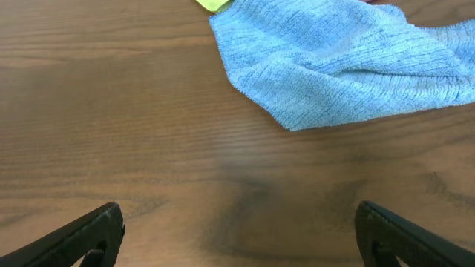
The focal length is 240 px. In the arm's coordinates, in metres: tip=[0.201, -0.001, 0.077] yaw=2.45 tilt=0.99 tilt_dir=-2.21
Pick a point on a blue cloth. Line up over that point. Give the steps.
Blue cloth: at (329, 59)
Where the gripper would land: (246, 248)
Error right in the picture ≈ 0.078 m
Error up in the picture ≈ 0.150 m
Picture right, in the arm's axes = (cos(yaw), sin(yaw)) = (cos(2.45), sin(2.45)) = (-0.770, 0.638)
Picture up, in the arm's axes = (-sin(yaw), cos(yaw)) = (-0.638, -0.770)
Move = error right × picture right + error up × picture up = 0.078 × (-0.770, 0.638) + 0.150 × (-0.638, -0.770) = (-0.156, -0.066) m
Target = tip + move = (0.201, -0.001) + (-0.156, -0.066) = (0.045, -0.067) m
Distance to move = √((-0.156)² + (-0.066)²) = 0.169 m
Lined up to begin with (within 0.02 m)? 0.169 ≥ 0.02, so no
